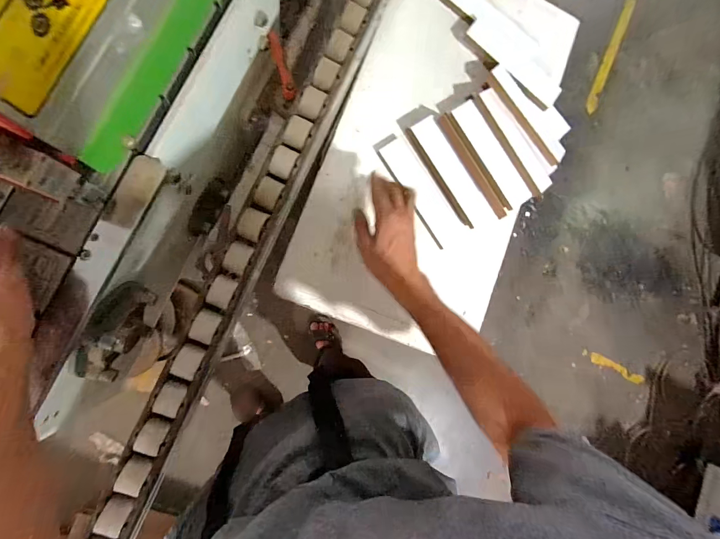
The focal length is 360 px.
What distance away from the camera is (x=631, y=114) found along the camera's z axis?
59.18 inches

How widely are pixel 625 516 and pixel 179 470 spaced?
4.113 feet

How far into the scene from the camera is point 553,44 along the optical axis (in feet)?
2.184

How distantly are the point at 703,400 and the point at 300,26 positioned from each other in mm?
2153

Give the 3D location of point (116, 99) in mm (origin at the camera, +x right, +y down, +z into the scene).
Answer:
(-214, -150, 316)

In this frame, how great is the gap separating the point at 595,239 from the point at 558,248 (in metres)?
0.165

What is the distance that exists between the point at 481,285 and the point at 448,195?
0.161 metres

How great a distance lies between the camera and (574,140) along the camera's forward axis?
1.760m

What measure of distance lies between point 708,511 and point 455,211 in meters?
1.875

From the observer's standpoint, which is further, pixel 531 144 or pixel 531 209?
pixel 531 209

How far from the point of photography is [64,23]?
0.237 metres

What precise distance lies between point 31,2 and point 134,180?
0.192 m

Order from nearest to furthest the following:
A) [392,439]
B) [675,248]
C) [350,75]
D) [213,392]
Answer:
[392,439] < [350,75] < [213,392] < [675,248]

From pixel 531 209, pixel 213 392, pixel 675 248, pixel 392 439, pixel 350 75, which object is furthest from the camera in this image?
pixel 675 248

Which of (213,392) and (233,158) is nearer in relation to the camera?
(233,158)

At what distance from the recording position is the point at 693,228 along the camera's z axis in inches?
68.34

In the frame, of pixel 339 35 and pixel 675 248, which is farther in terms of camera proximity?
pixel 675 248

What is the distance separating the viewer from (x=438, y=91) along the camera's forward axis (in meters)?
0.623

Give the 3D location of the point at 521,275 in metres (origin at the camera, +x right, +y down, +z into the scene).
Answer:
(0.702, 0.025, 1.556)

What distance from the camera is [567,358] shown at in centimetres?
159.3

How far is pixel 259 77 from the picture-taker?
554 millimetres

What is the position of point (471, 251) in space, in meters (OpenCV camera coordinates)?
(0.185, -0.030, 0.594)

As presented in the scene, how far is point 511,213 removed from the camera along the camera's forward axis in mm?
597
